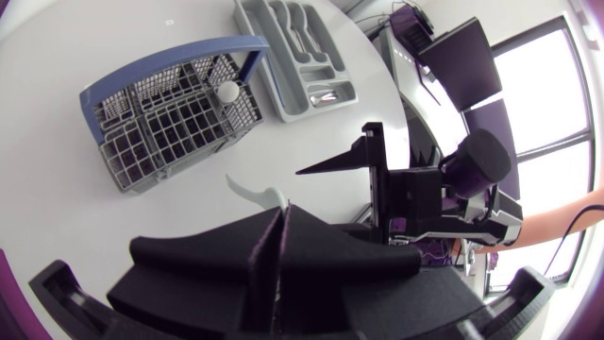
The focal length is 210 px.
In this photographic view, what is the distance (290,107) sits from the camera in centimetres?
48.5

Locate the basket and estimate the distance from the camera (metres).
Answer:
(142, 155), 0.206 metres

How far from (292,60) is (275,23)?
0.114 metres

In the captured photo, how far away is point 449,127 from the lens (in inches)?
50.05

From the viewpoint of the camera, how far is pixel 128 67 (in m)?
0.127

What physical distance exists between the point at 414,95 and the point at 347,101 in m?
0.660

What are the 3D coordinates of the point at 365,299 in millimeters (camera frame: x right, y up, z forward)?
(14, -28, 33)

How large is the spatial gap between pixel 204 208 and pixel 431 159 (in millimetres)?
1100

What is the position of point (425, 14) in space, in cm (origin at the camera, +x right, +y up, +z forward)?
(81.5, 86.0, 92.4)

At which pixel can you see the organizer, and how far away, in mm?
(274, 90), 422 mm

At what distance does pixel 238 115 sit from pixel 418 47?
1.349 metres

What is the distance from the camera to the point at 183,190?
1.059 feet

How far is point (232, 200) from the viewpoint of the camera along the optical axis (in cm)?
36.6

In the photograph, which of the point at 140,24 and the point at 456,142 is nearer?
the point at 140,24

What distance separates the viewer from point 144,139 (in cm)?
20.8

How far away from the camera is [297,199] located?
0.441m

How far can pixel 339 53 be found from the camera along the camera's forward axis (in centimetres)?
57.2

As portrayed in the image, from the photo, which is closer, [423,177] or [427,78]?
[423,177]

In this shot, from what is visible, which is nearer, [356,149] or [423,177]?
[423,177]
